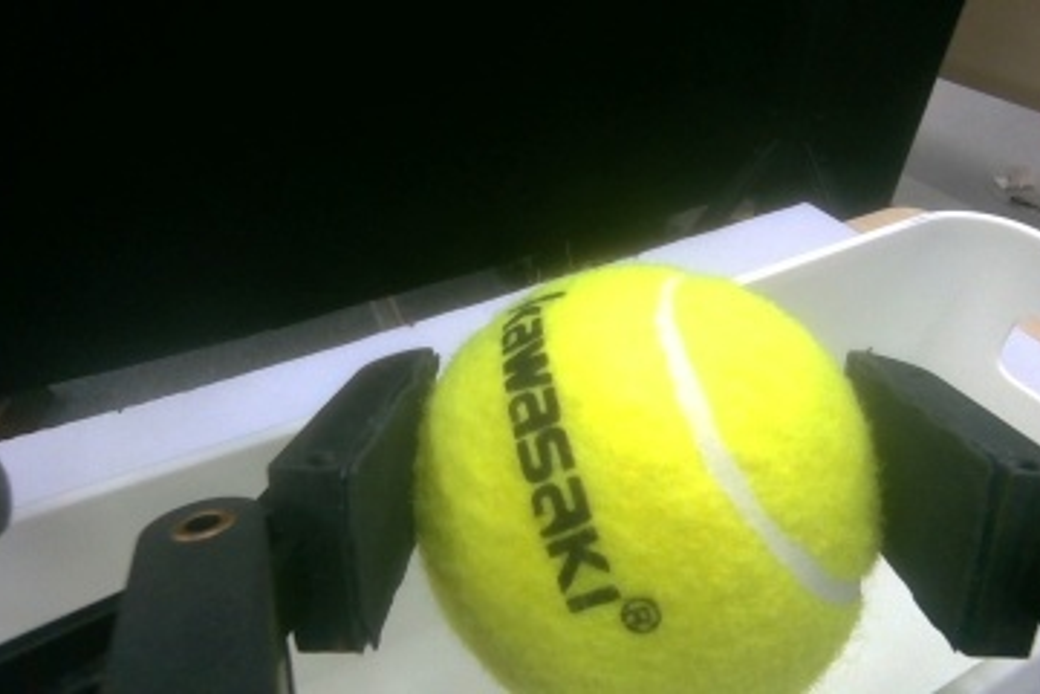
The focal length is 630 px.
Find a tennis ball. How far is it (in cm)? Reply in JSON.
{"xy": [645, 493], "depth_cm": 6.0}
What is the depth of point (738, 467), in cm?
6.2
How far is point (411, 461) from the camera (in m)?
0.076
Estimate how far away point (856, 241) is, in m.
0.172
